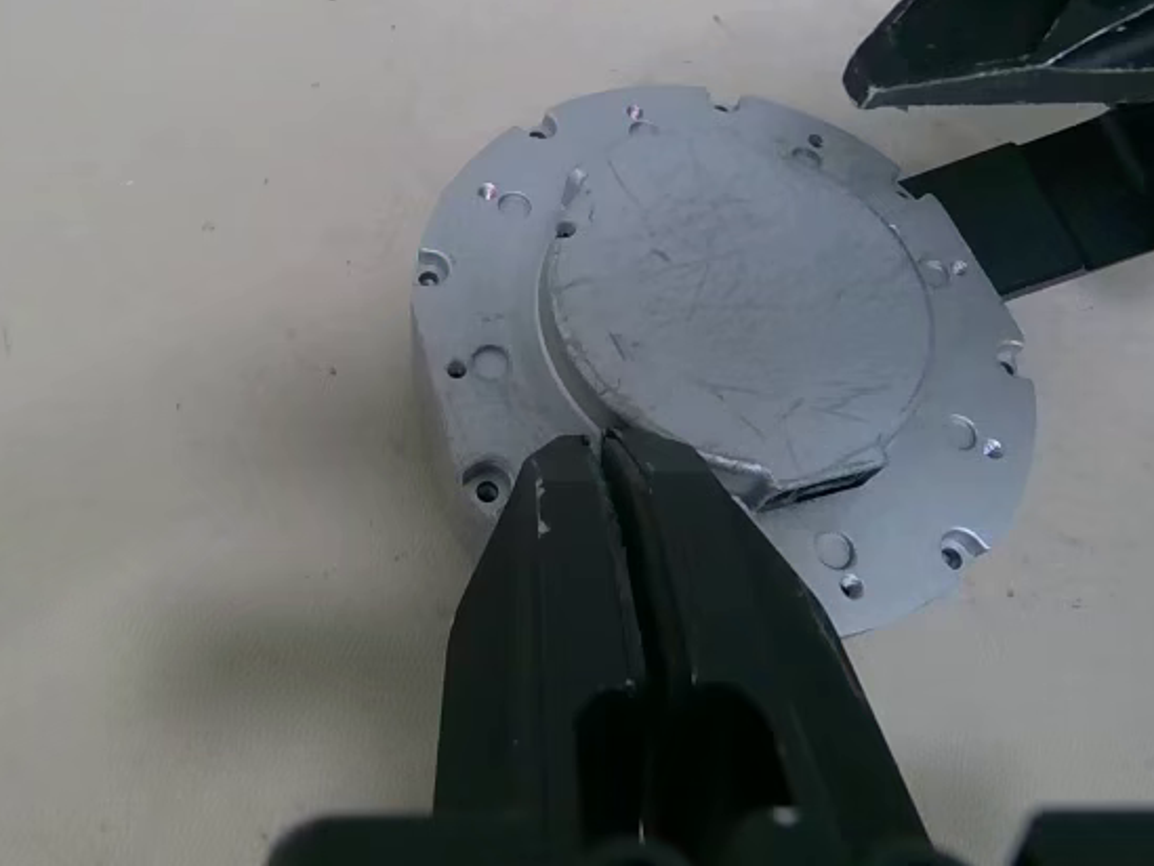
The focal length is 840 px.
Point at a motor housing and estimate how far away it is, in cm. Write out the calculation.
Position in the image: (726, 352)
Endpoints: (420, 246), (1033, 440)
Apparent size = sqrt((1033 - 420)^2 + (440 - 246)^2) = 643 px
Physical size: about 9.4 cm
Depth = focal length * physical size / apparent size = 840 * 9.4 / 643 = 12.3 cm
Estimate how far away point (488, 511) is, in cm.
11.0
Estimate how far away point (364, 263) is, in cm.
15.4
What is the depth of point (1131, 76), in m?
0.110
